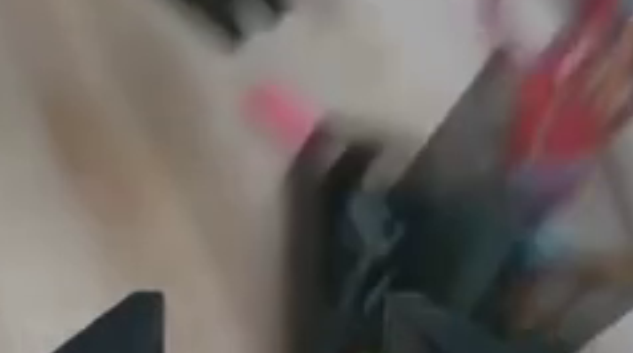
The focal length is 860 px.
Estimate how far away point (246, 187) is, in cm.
41.5
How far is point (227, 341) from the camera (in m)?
0.361
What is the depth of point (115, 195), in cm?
39.0
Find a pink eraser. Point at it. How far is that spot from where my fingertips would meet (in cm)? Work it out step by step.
Where the fingertips would meet: at (277, 317), depth ≈ 10.9 cm
Pink eraser: at (283, 115), depth ≈ 45.2 cm
Ahead = object depth - fingertip depth = 45.2 - 10.9 = 34.3 cm
Right of the fingertips ≈ 3.6 cm
Down from the fingertips ≈ -4.8 cm
Distance = √(ahead² + right² + down²) = √(34.3² + 3.6² + (-4.8)²) = 34.8 cm
